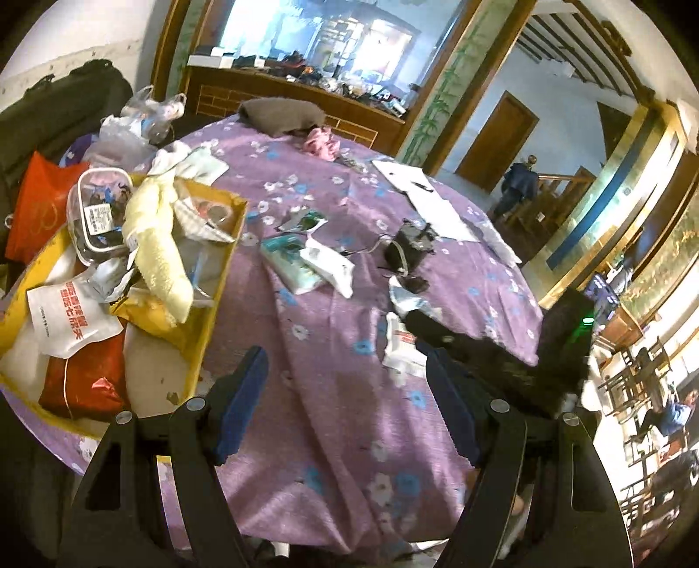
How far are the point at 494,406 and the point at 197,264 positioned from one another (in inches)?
8.79

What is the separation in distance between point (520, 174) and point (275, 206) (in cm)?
320.9

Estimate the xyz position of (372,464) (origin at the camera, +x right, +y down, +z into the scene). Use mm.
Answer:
(22, 144, 182)

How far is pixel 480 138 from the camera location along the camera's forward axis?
3.727m

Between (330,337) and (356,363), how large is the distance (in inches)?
1.44

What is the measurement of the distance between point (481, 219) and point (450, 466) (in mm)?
761

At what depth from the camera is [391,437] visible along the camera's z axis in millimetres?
211

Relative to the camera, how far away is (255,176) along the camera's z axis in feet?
1.367

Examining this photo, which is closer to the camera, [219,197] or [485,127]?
[219,197]

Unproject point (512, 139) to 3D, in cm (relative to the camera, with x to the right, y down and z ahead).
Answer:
(295.7, -259.7, 359.7)

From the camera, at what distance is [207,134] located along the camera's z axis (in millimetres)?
453

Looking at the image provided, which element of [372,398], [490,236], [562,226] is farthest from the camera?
[562,226]

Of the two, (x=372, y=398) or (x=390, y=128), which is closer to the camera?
(x=372, y=398)

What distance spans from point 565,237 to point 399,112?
1.802 m

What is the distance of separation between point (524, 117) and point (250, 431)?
5.396 m

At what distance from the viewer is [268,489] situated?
143 millimetres

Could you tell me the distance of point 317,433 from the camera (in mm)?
182

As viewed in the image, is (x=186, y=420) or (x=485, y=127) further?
(x=485, y=127)

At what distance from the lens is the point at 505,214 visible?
290.3 centimetres

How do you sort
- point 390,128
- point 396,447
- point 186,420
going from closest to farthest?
point 186,420 < point 396,447 < point 390,128

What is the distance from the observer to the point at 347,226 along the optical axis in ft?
1.353

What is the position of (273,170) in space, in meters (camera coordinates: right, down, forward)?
(-0.133, -0.212, 0.452)

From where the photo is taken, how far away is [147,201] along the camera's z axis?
6.77 inches
